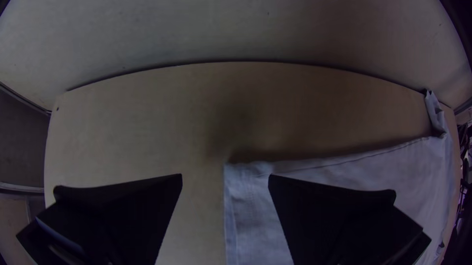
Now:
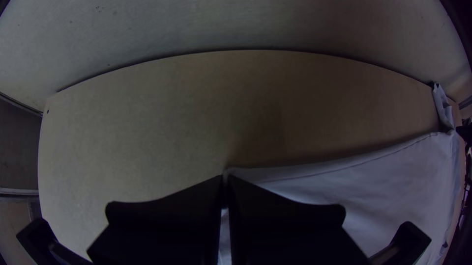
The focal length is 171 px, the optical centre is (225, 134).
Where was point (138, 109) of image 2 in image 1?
[156, 110]
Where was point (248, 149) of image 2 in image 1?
[255, 147]
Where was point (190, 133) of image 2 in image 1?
[205, 133]
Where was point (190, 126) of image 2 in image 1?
[205, 126]
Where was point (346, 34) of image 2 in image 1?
[342, 48]
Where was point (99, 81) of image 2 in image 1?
[114, 82]
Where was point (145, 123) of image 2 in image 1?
[163, 123]
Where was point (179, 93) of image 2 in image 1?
[194, 97]
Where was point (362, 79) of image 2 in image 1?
[355, 88]
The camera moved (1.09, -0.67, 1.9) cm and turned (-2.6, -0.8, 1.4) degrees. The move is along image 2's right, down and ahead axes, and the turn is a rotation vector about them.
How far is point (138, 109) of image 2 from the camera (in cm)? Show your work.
Match in image 1: (156, 110)
Lens distortion: too large to triangulate
Depth by eye ≈ 13.5 cm
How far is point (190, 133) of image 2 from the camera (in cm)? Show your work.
Match in image 1: (205, 133)
Lens distortion: small
With the camera's turn undone = (205, 133) rotated by (2.6, 0.8, -1.4) degrees = (207, 126)
Shift in x = 207 - 190 = 17 px
Pixels from centre = 207 - 225 = -18 px
Depth = (focal length · move right - pixels from centre · move ahead) / shift = (171 · 1.09 - (-18) · 1.9) / 17 = (186.39 - (-34.2)) / 17 = 220.59 / 17 = 13.0 cm
